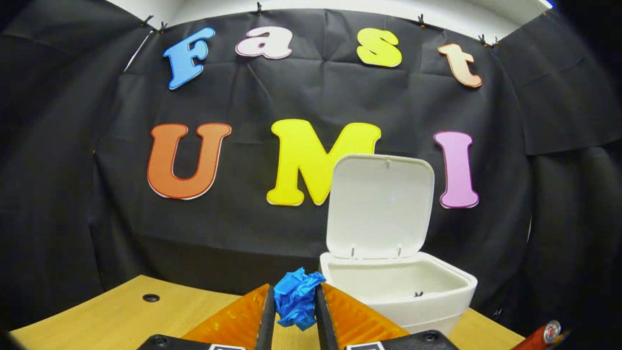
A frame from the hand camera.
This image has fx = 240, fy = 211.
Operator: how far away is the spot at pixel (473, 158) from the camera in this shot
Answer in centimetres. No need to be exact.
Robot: ~64 centimeters
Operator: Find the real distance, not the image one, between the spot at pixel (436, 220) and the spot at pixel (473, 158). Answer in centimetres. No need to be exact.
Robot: ~28 centimeters
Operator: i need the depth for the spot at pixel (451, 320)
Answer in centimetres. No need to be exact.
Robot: ~18 centimeters
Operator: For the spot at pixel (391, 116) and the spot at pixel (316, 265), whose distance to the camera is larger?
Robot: The spot at pixel (391, 116)
